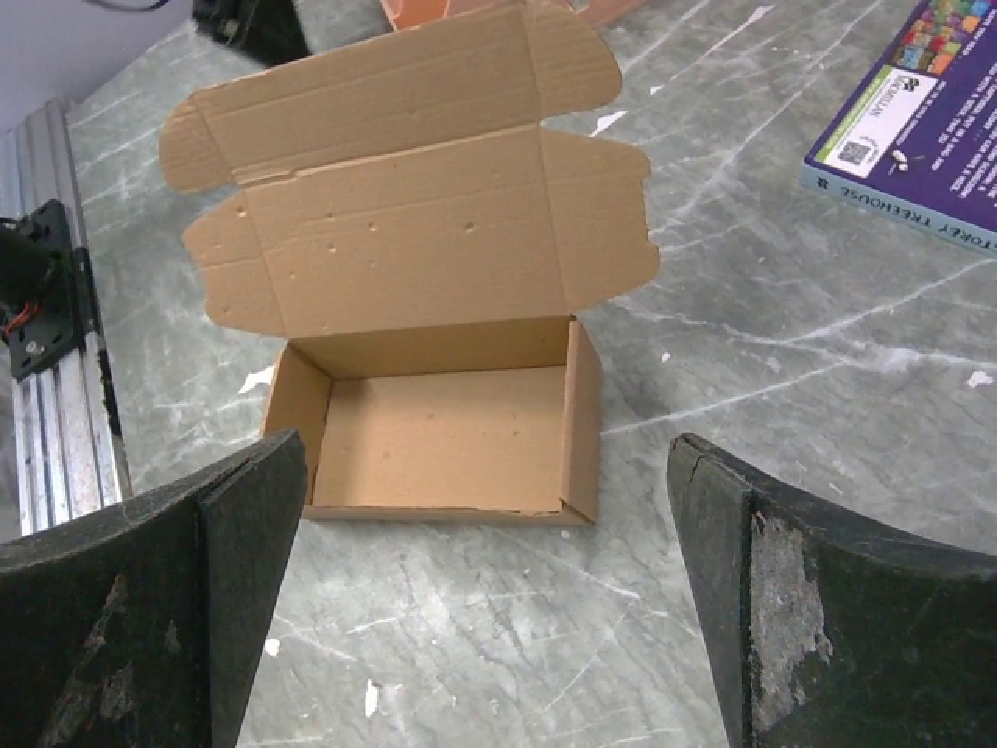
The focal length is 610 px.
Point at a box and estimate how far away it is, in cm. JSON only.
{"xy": [421, 234], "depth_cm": 30.8}
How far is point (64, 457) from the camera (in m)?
0.47
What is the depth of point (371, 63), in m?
0.27
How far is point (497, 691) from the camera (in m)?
0.29
